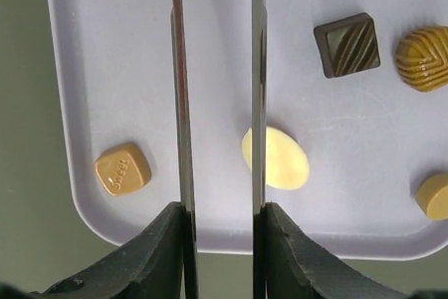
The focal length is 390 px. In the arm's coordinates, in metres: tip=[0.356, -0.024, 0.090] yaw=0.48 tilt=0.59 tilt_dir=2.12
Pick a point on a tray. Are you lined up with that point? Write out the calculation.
Tray: at (372, 135)
Spot straight below the gripper: (233, 156)
Error right in the picture ≈ 0.075 m
Error up in the picture ≈ 0.015 m
Picture right, in the arm's axes = (cos(yaw), sin(yaw)) = (cos(0.48), sin(0.48)) = (0.887, 0.462)
Picture up, in the arm's axes = (-sin(yaw), cos(yaw)) = (-0.462, 0.887)
Move = error right × picture right + error up × picture up = 0.075 × (0.887, 0.462) + 0.015 × (-0.462, 0.887) = (0.060, 0.048) m
New position = tip + move = (0.356, -0.024) + (0.060, 0.048) = (0.416, 0.024) m
Length of the move = √(0.060² + 0.048²) = 0.077 m
Lined up (within 0.02 m)? 0.077 ≥ 0.02, so no
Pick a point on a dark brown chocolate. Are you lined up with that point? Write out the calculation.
Dark brown chocolate: at (346, 42)
Spot straight below the gripper: (233, 156)
Error right in the picture ≈ 0.054 m
Error up in the picture ≈ 0.063 m
Picture right, in the arm's axes = (cos(yaw), sin(yaw)) = (cos(0.48), sin(0.48)) = (0.887, 0.462)
Picture up, in the arm's axes = (-sin(yaw), cos(yaw)) = (-0.462, 0.887)
Move = error right × picture right + error up × picture up = 0.054 × (0.887, 0.462) + 0.063 × (-0.462, 0.887) = (0.019, 0.081) m
New position = tip + move = (0.356, -0.024) + (0.019, 0.081) = (0.375, 0.057) m
Length of the move = √(0.019² + 0.081²) = 0.083 m
Lined up (within 0.02 m)? 0.083 ≥ 0.02, so no
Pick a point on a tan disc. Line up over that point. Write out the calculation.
Tan disc: at (441, 194)
Spot straight below the gripper: (233, 156)
Error right in the picture ≈ 0.110 m
Error up in the picture ≈ -0.013 m
Picture right, in the arm's axes = (cos(yaw), sin(yaw)) = (cos(0.48), sin(0.48)) = (0.887, 0.462)
Picture up, in the arm's axes = (-sin(yaw), cos(yaw)) = (-0.462, 0.887)
Move = error right × picture right + error up × picture up = 0.110 × (0.887, 0.462) + (-0.013) × (-0.462, 0.887) = (0.104, 0.039) m
New position = tip + move = (0.356, -0.024) + (0.104, 0.039) = (0.460, 0.015) m
Length of the move = √(0.104² + 0.039²) = 0.111 m
Lined up before moving (within 0.02 m)? 0.111 ≥ 0.02, so no
